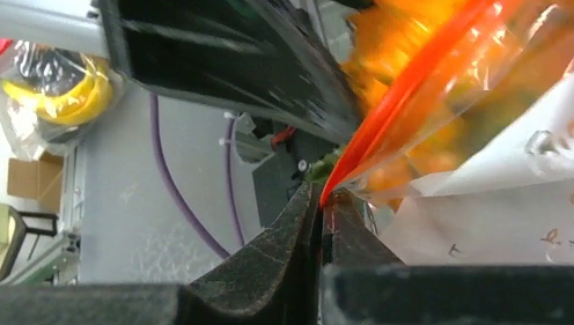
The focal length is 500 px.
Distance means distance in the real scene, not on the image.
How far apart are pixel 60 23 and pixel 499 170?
0.395m

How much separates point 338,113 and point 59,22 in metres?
0.344

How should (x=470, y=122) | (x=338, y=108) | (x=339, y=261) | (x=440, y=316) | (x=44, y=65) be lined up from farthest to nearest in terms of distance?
(x=44, y=65), (x=338, y=108), (x=470, y=122), (x=339, y=261), (x=440, y=316)

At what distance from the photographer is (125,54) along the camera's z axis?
160 mm

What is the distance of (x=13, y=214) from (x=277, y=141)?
2.045m

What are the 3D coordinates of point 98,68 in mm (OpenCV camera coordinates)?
(-281, -143, 787)

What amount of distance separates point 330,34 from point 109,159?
433 mm

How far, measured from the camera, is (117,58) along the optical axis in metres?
0.162

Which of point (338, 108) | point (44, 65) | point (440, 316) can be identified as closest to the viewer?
point (440, 316)

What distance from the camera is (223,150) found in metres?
0.586

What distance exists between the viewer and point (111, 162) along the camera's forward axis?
2.597 feet

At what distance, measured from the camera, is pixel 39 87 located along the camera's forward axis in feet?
2.652

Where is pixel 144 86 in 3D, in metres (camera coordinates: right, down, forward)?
(-0.046, -0.025, 0.167)

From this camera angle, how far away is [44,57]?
0.810 metres

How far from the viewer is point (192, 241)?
589 mm

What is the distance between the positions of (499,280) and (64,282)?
0.839 meters

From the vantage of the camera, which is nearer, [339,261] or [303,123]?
[339,261]

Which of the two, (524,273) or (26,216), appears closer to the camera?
(524,273)

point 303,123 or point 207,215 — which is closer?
point 303,123

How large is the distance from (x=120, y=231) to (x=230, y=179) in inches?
9.10

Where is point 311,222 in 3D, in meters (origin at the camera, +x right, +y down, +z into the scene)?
(0.006, 0.014, 0.119)

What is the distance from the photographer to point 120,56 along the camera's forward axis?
6.32 inches

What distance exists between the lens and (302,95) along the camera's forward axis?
15.2cm
